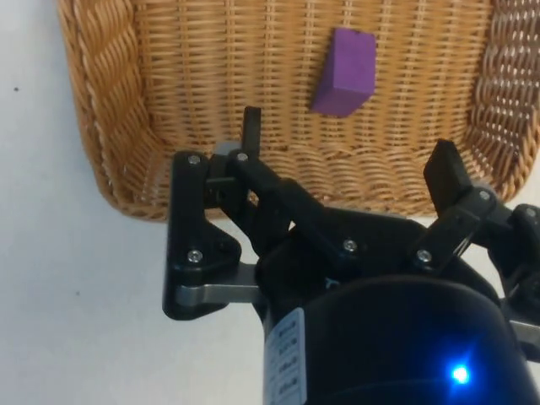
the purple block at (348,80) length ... 5.4 cm
